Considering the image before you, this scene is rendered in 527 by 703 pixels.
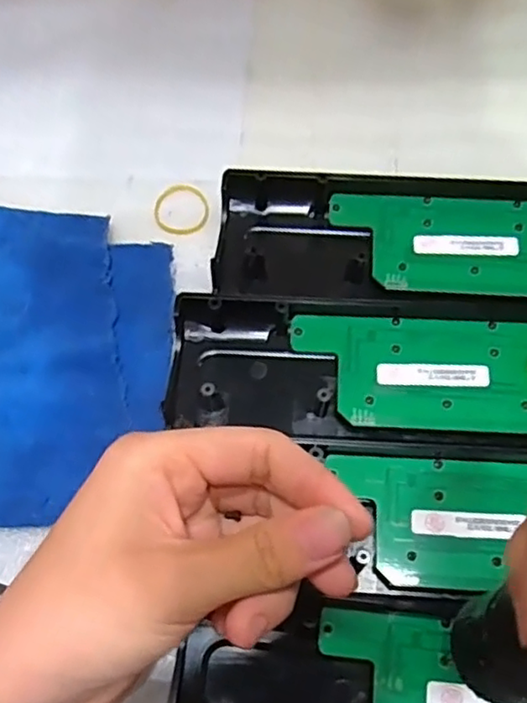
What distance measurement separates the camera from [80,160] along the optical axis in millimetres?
360

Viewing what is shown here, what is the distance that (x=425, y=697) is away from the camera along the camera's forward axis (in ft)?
0.738

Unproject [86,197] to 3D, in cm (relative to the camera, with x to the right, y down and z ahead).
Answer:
(-9.5, -8.0, 35.5)

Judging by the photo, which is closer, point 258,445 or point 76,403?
point 258,445

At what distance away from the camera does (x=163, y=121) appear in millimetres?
373

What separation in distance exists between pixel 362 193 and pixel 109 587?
235 millimetres

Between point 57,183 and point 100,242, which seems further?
point 57,183

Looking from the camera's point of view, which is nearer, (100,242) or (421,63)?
(100,242)

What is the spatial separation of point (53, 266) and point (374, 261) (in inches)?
6.16

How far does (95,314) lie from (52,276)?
3.1 centimetres

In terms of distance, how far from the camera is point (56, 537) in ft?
0.611

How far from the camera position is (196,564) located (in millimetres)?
174

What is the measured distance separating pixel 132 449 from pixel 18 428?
117mm

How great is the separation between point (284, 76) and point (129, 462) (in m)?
0.283

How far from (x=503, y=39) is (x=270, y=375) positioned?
0.249 m

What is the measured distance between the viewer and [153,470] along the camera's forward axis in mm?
191

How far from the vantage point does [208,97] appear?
384 millimetres

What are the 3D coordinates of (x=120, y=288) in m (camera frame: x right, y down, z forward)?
(-0.070, -0.029, 0.317)

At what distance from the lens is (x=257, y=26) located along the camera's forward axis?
415 mm

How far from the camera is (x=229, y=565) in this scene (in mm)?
176

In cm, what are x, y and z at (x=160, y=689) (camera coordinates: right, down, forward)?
(-4.1, 13.4, 23.6)

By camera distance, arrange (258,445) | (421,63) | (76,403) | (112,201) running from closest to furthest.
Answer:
(258,445) → (76,403) → (112,201) → (421,63)

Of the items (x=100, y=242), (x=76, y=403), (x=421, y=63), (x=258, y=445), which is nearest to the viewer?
(x=258, y=445)
